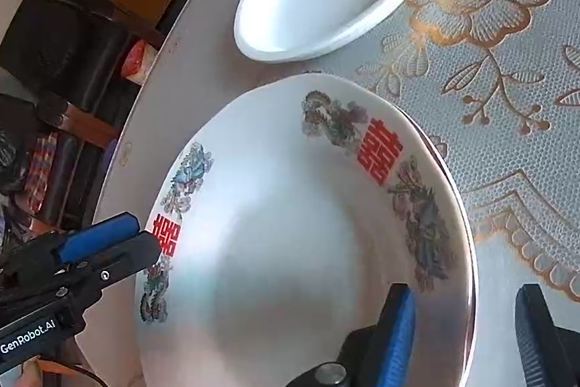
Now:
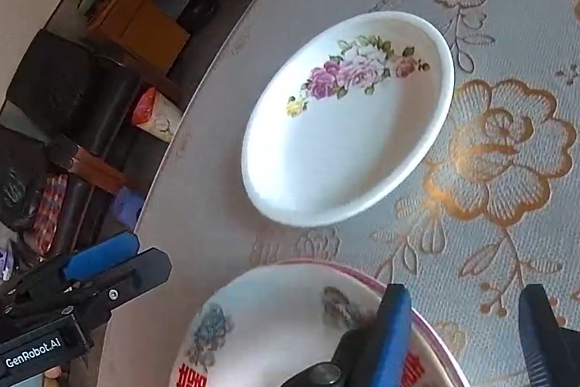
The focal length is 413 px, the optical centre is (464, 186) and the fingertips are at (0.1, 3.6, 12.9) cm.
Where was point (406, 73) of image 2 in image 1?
out of view
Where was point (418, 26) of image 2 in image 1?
out of view
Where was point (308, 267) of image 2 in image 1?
[291, 79]
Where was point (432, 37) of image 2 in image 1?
out of view
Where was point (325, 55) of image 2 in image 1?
out of view
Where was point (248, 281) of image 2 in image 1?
[231, 112]
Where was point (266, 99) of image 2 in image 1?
out of view
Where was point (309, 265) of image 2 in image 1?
[292, 77]
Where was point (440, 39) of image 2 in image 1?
out of view
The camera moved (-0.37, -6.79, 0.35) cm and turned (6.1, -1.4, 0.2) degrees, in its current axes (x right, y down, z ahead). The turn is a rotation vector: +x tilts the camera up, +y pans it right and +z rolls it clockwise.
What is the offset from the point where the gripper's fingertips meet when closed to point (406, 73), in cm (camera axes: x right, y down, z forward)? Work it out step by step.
Match in image 1: out of view, so can't triangulate
Depth by eye: about 25.6 cm
Right of the camera: about -3.7 cm
Down from the camera: about -7.3 cm
From the fingertips = (right, down, depth) - fingertips = (-3.7, -7.3, 25.6) - (0.1, 3.6, 12.9) = (-3.8, -10.9, 12.7) cm
Between the fingers? no
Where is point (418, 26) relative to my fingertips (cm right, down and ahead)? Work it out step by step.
Match in image 1: out of view, so can't triangulate
Depth by eye: about 24.1 cm
Right of the camera: about -2.8 cm
Down from the camera: about -9.9 cm
From the fingertips = (right, down, depth) - fingertips = (-2.8, -9.9, 24.1) - (0.1, 3.6, 12.9) = (-2.9, -13.5, 11.2) cm
Between the fingers? no
